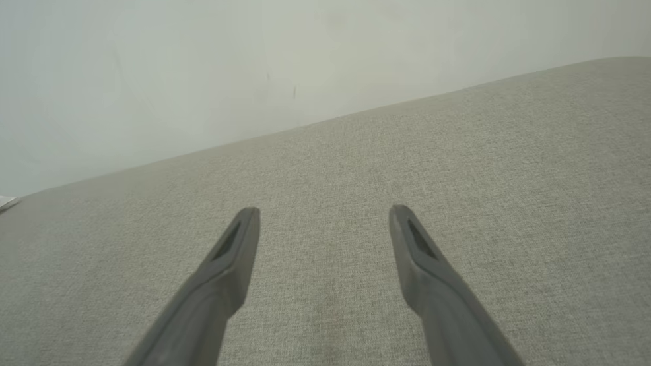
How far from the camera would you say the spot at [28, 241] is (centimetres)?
35.2 centimetres
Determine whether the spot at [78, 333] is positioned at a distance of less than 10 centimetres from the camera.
no
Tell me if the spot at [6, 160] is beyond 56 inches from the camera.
no
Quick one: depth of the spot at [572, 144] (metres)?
0.240 metres
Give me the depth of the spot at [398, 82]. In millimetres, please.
539 millimetres
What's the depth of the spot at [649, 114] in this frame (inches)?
9.8 inches
